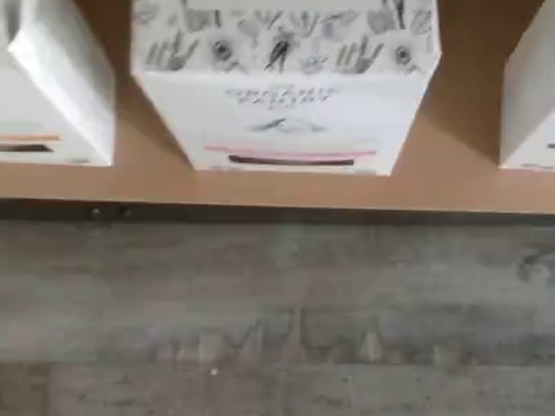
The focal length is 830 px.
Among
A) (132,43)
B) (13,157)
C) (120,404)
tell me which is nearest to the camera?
(132,43)

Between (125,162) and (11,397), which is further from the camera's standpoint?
(11,397)

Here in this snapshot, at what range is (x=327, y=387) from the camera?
1.804 ft

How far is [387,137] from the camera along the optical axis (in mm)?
419

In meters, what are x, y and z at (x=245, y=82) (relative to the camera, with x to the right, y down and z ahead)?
(-0.013, -0.050, 0.339)

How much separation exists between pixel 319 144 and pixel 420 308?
0.597ft

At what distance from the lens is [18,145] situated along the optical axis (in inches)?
18.48

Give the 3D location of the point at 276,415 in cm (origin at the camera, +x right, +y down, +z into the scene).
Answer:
(-0.1, 13.6, 54.7)

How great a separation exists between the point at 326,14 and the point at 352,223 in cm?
25.9

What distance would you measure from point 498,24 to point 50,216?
320 mm

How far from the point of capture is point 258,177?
0.51 meters

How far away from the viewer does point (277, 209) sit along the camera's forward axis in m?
0.58

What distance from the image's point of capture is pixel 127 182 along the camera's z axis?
0.51 m

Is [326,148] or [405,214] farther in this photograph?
[405,214]

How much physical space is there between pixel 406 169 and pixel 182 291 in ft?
0.57

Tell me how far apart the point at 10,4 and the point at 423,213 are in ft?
1.05

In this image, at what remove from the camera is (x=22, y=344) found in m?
0.56

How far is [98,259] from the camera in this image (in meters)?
0.57

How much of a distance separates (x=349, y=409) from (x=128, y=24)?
28.3cm

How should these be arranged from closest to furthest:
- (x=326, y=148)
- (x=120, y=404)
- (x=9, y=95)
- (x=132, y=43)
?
(x=132, y=43) < (x=9, y=95) < (x=326, y=148) < (x=120, y=404)

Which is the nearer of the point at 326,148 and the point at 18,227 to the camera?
the point at 326,148

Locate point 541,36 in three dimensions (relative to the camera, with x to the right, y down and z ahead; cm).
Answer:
(13.1, -8.4, 41.6)

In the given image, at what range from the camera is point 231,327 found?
561mm
